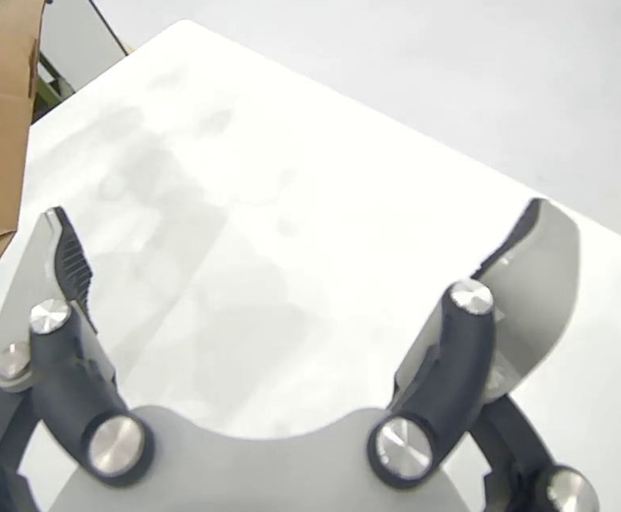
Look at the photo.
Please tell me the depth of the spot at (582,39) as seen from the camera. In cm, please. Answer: 114.6 cm.
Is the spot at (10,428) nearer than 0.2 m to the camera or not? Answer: Yes
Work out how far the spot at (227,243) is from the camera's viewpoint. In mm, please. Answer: Roughly 352 mm from the viewpoint.
